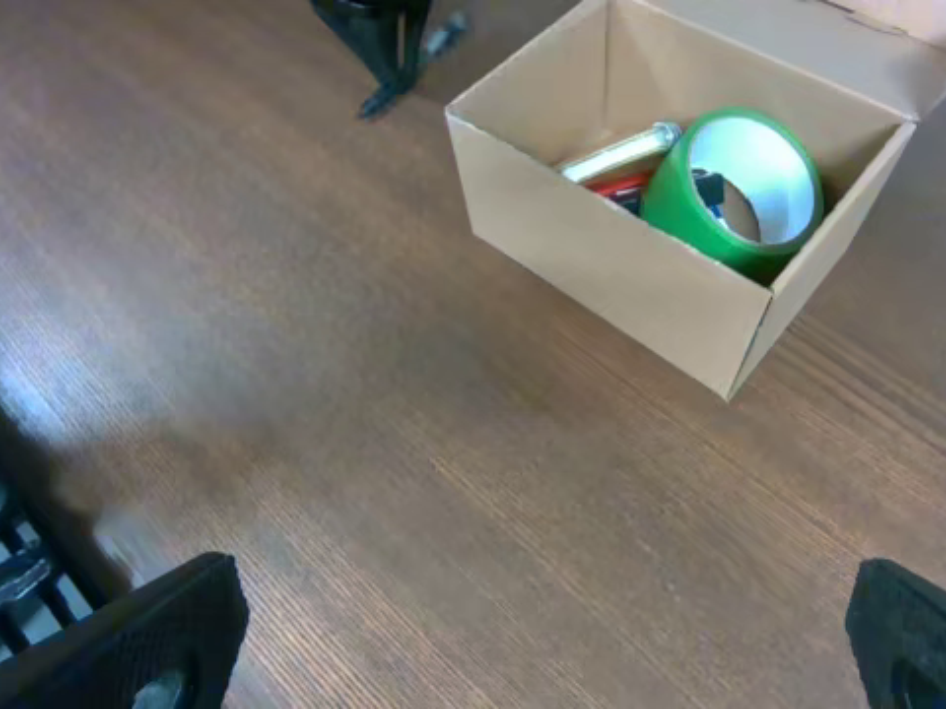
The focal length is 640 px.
> Shift needed to aim at the box @ x=844, y=69, excluding any forward motion?
That's 155 millimeters to the right and 68 millimeters up.
> In the end effector's frame, what's the up/down move from the current aim to the green tape roll @ x=736, y=144?
Target offset 27 millimeters up.
> How far should you strafe to line up with the green tape roll @ x=736, y=144?
106 millimeters to the right.
> Report the depth value at the green tape roll @ x=736, y=144.
It's roughly 367 millimeters from the lens.
